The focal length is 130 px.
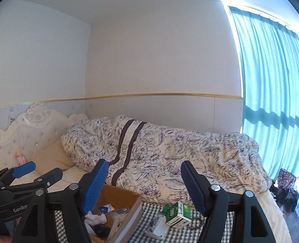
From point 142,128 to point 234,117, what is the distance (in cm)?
96.4

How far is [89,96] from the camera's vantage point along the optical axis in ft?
5.715

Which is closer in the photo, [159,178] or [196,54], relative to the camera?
[159,178]

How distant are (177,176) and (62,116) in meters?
1.447

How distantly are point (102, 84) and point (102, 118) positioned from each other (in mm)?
690

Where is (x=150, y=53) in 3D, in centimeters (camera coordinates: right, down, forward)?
(1.8, -80.8, 136.3)

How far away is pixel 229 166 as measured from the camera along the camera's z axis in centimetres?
58.9

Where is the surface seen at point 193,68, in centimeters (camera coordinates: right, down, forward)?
(46.2, -56.3, 122.2)

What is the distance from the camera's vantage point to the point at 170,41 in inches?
49.64

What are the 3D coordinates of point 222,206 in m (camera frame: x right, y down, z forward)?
(0.057, 0.064, 0.070)

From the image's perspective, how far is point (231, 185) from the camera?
503 mm

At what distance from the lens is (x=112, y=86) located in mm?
1579

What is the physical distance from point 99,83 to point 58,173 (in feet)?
5.657

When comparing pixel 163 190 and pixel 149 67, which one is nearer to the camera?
pixel 163 190

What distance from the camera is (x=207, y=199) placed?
0.083 meters

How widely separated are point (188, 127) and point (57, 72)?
5.789ft

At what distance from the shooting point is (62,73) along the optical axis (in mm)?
1346

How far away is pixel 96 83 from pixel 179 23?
138.2cm

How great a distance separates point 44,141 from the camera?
1019mm

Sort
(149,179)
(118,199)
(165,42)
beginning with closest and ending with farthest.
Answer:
(118,199) → (149,179) → (165,42)

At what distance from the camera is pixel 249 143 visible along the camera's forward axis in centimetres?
73.3

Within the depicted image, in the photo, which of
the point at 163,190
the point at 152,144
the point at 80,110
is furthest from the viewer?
the point at 80,110
